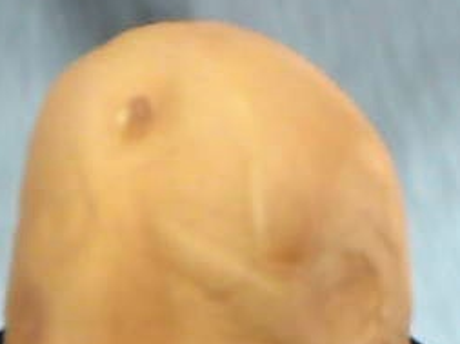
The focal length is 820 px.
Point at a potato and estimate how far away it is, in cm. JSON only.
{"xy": [208, 308], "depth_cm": 8.9}
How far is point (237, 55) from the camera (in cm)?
10.2
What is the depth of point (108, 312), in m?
0.090
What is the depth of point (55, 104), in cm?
10.8
